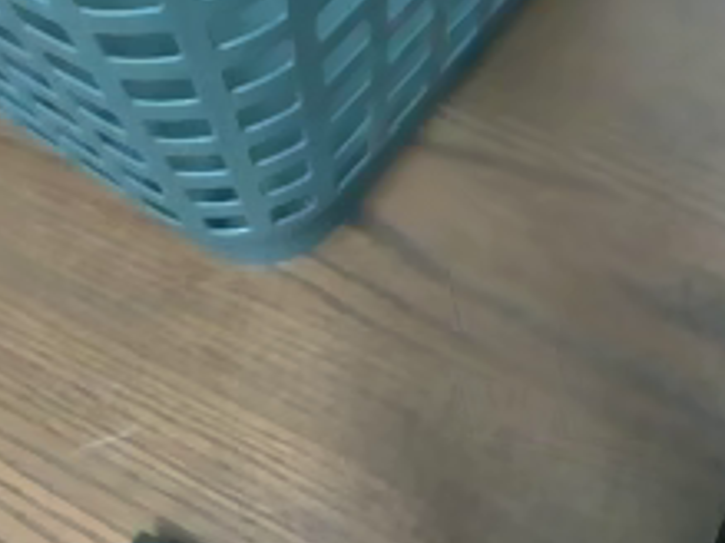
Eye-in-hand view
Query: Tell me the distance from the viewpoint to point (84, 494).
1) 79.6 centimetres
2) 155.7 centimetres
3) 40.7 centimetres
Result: 3
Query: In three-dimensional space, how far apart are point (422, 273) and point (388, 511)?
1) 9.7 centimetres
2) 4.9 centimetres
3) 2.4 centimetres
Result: 1
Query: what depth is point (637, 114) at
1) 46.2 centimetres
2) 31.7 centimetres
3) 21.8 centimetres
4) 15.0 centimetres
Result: 1
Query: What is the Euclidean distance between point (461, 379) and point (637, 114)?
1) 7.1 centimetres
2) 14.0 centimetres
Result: 2
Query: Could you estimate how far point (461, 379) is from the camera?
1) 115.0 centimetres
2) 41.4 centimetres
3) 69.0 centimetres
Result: 2
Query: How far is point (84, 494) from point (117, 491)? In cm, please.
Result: 1.3 centimetres
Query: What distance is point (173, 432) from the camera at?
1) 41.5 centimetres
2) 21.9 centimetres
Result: 1
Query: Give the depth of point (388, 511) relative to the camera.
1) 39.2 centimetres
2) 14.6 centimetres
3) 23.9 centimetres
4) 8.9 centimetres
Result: 1
